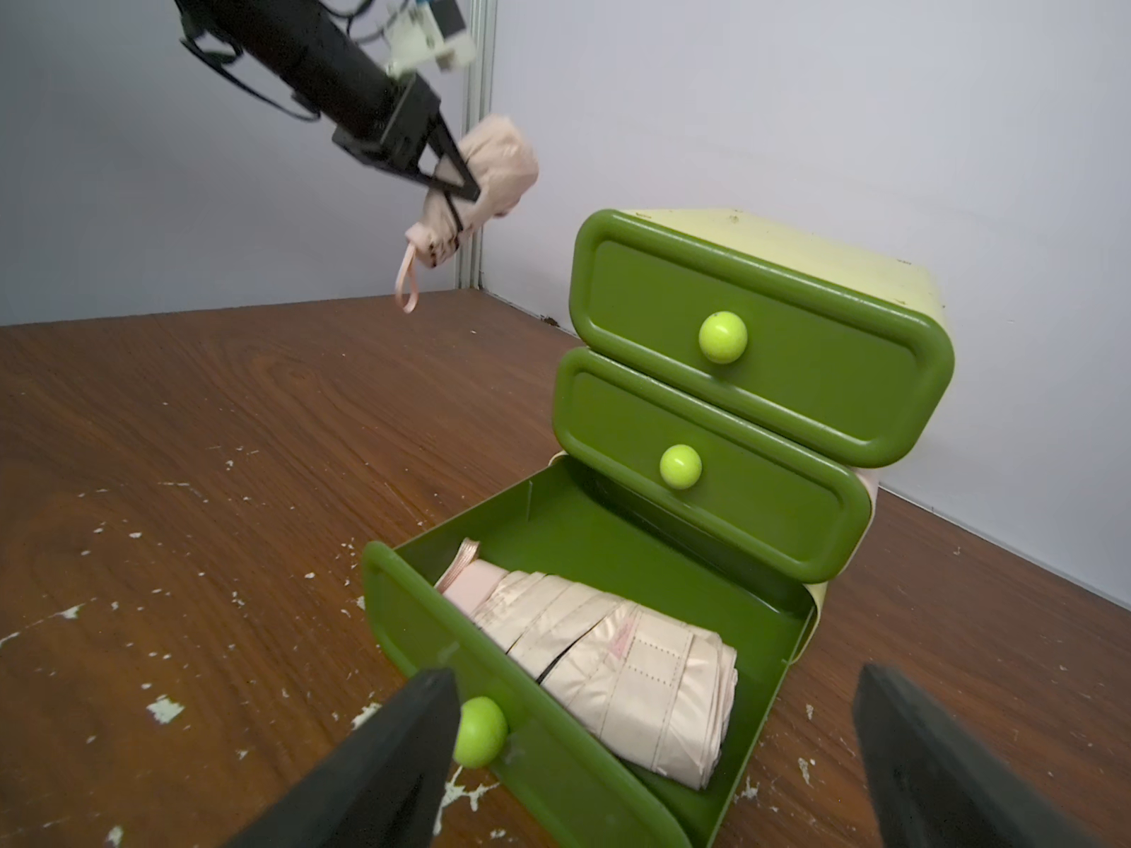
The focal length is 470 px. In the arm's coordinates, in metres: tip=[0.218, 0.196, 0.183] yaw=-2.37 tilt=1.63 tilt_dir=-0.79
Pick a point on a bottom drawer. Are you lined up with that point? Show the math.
Bottom drawer: at (408, 624)
Spot straight below the gripper: below the image
Offset right in the image ≈ -0.094 m
Offset up in the image ≈ 0.115 m
Image right, in the arm's axes = (cos(yaw), sin(yaw)) = (cos(-2.37), sin(-2.37)) = (-0.717, -0.697)
Image up, in the arm's axes = (-sin(yaw), cos(yaw)) = (0.697, -0.717)
Move = offset right × image right + offset up × image up = -0.094 × (-0.717, -0.697) + 0.115 × (0.697, -0.717) = (0.148, -0.017) m
New position = tip + move = (0.218, 0.196) + (0.148, -0.017) = (0.366, 0.179) m
Length of the move = √(0.148² + (-0.017)²) = 0.149 m
Lined up (within 0.02 m)? 0.149 ≥ 0.02, so no
